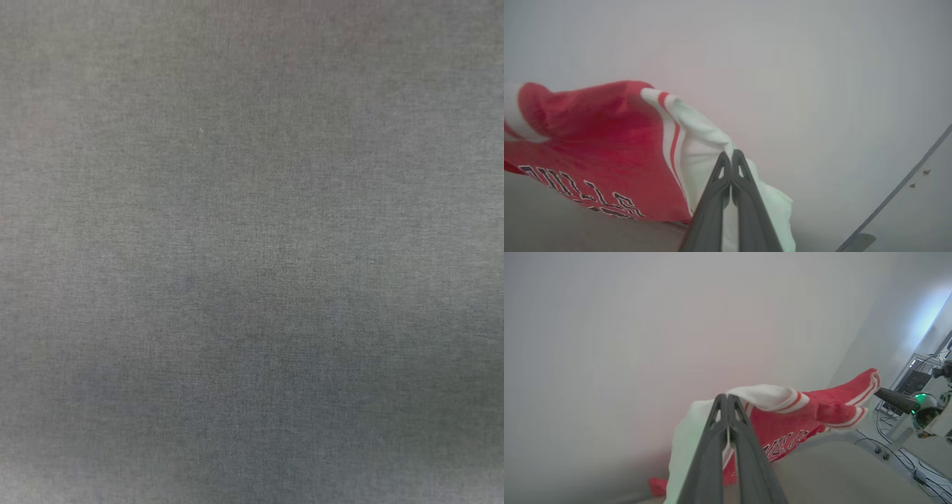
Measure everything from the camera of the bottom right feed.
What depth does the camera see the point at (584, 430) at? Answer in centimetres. Roughly 30.0 centimetres
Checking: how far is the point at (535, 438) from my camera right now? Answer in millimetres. Roughly 270 millimetres
